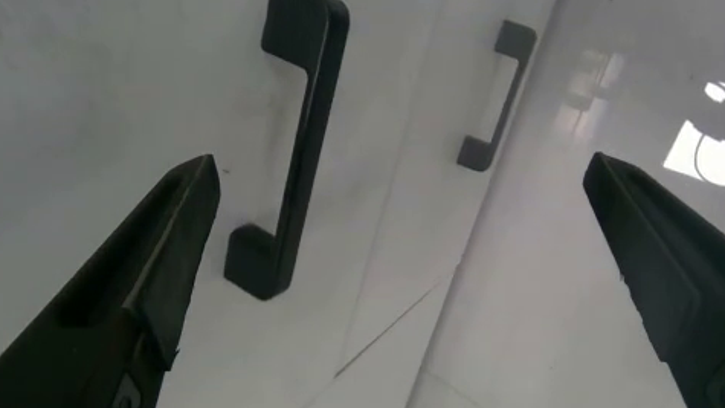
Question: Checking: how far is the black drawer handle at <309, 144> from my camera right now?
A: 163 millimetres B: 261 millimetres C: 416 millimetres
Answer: A: 163 millimetres

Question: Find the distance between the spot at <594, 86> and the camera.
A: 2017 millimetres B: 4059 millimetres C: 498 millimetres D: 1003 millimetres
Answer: C: 498 millimetres

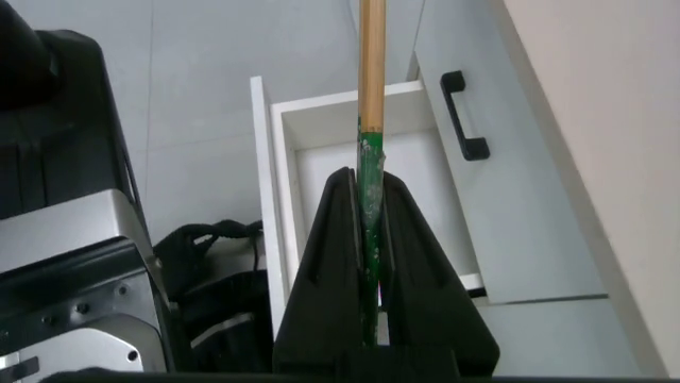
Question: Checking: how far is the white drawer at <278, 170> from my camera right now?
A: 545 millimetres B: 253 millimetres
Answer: A: 545 millimetres

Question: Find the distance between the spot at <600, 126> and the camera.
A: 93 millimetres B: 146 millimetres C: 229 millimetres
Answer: C: 229 millimetres

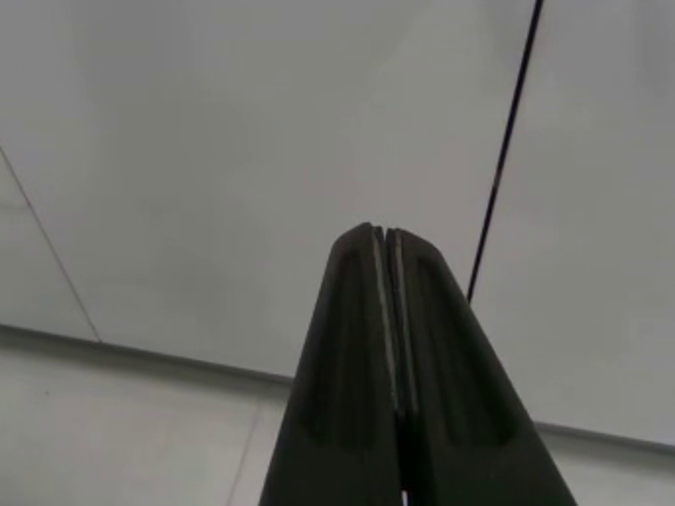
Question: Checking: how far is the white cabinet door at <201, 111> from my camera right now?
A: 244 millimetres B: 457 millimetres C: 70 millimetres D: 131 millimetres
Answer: B: 457 millimetres

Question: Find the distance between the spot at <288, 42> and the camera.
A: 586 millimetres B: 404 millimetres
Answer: B: 404 millimetres

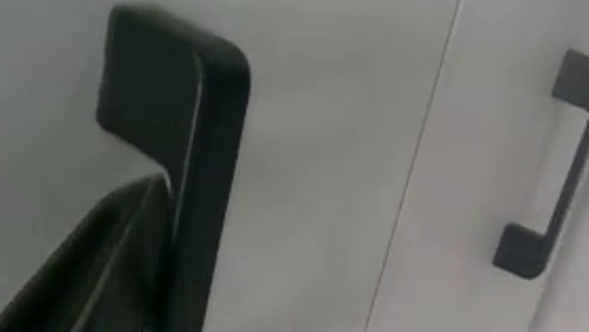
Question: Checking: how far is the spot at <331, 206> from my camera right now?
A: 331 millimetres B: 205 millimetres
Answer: B: 205 millimetres

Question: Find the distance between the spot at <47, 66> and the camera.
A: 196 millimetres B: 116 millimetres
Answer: B: 116 millimetres

